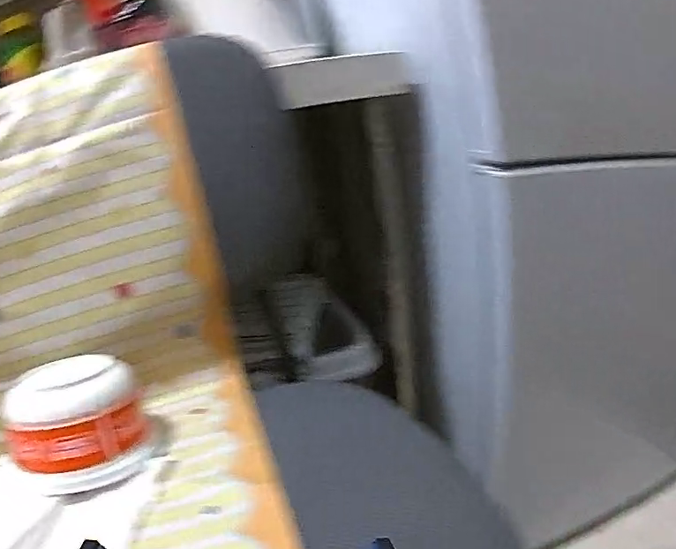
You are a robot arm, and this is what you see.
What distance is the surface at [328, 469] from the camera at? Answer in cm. roughly 35.7 cm
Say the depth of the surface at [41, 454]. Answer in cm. roughly 35.1 cm
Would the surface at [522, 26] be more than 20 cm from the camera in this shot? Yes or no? yes
